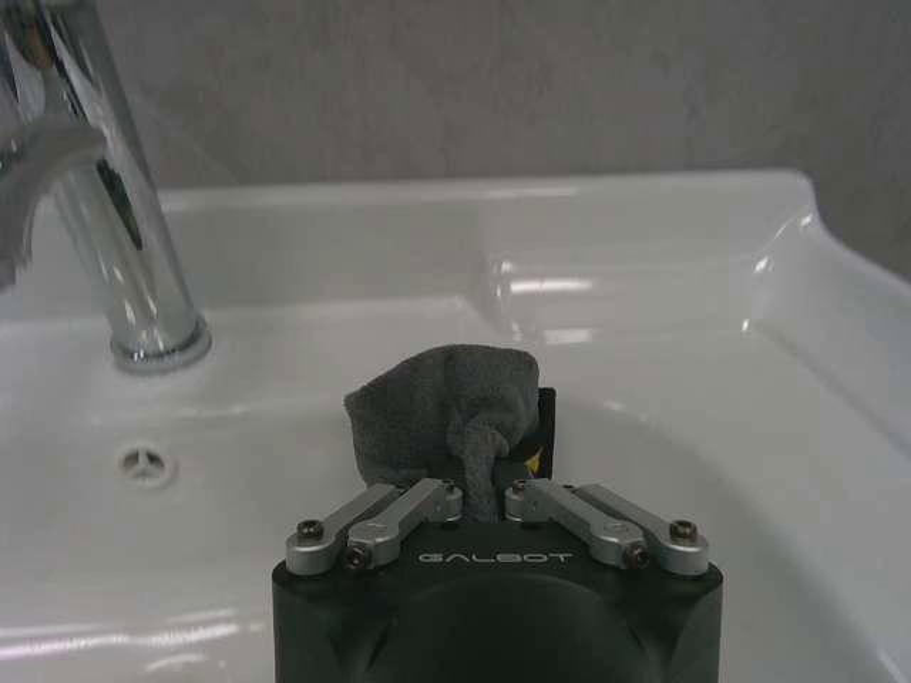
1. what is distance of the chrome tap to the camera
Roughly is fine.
~21 centimetres
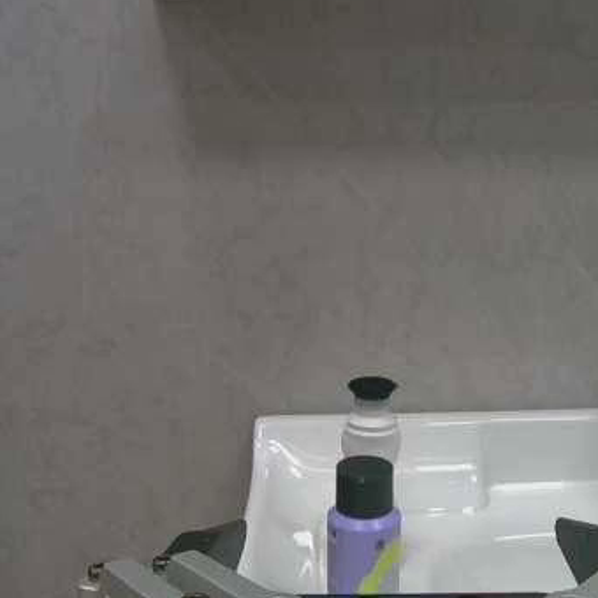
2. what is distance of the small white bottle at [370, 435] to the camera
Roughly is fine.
~49 centimetres
